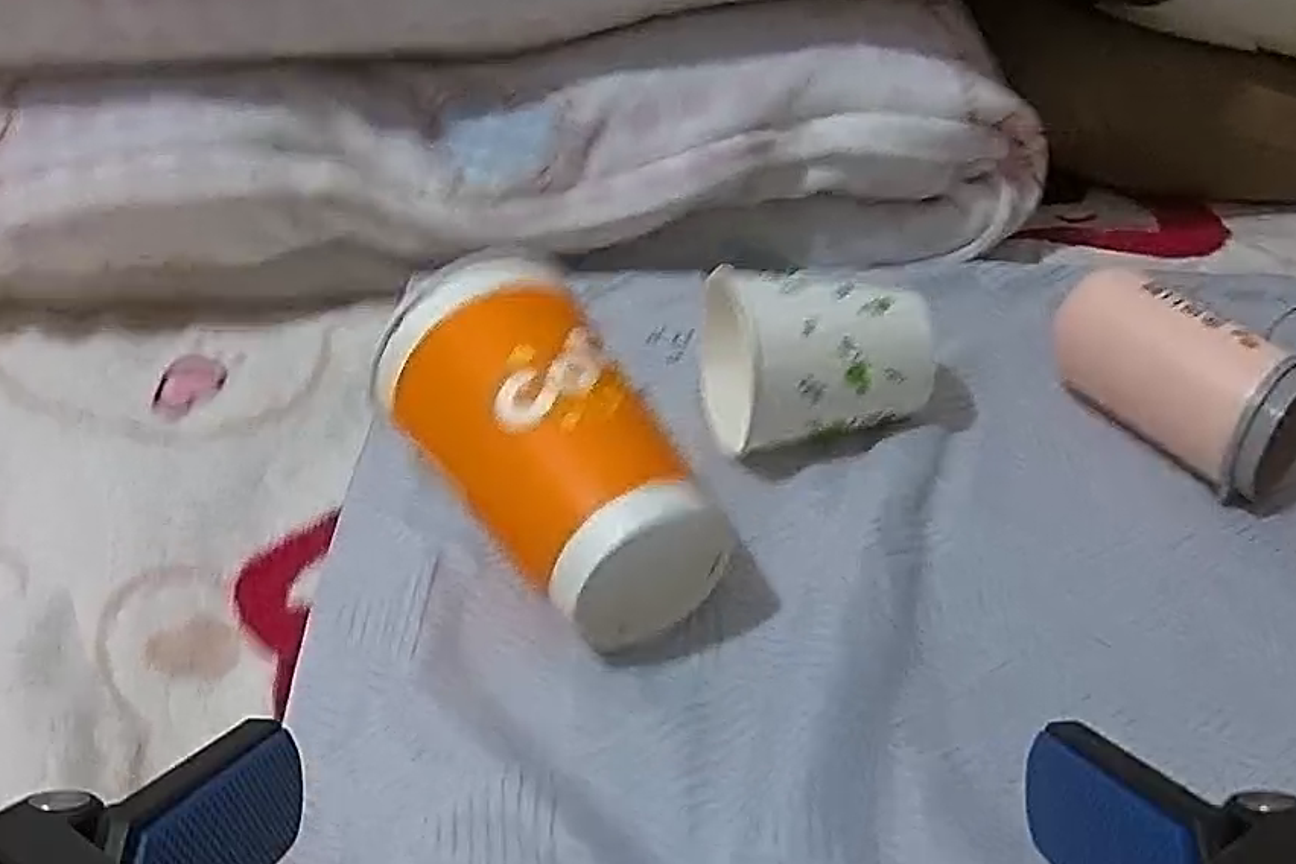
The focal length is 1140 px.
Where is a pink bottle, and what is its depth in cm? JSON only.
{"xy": [1216, 396], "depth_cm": 39.6}
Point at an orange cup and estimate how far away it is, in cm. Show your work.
Pixel: (498, 374)
Opposite edges: (430, 280), (667, 629)
Size in pixels = sqrt((667 - 430)^2 + (629 - 280)^2) = 422 px
Physical size ≈ 15.0 cm
Distance = focal length * physical size / size in pixels = 1140 * 15.0 / 422 = 40.5 cm
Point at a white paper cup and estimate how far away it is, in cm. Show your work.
Pixel: (802, 353)
Opposite edges: (812, 437), (824, 279)
Size in pixels = sqrt((824 - 812)^2 + (437 - 279)^2) = 158 px
Physical size ≈ 6.1 cm
Distance = focal length * physical size / size in pixels = 1140 * 6.1 / 158 = 44.0 cm
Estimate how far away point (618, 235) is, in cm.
53.2
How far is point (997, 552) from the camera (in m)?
0.400
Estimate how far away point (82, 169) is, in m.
0.469
